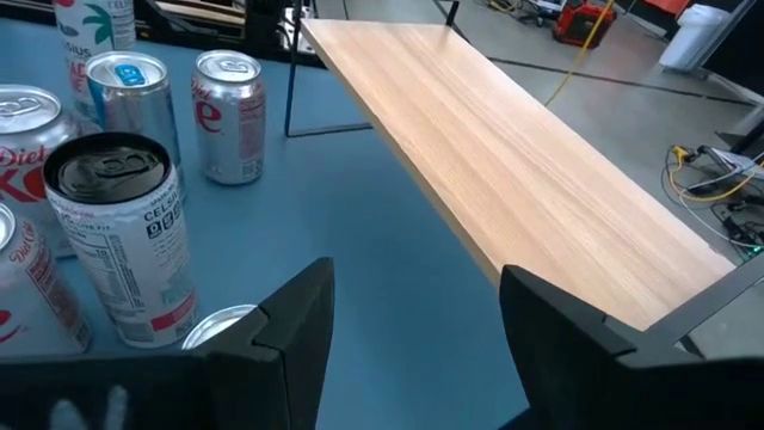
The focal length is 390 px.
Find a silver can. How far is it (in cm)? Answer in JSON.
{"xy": [227, 83], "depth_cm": 33.8}
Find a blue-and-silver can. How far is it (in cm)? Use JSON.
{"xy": [128, 83], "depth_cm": 28.0}
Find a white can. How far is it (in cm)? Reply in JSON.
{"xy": [43, 324], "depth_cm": 21.8}
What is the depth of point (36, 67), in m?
0.474
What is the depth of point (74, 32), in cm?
31.4
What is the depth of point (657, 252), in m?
0.275
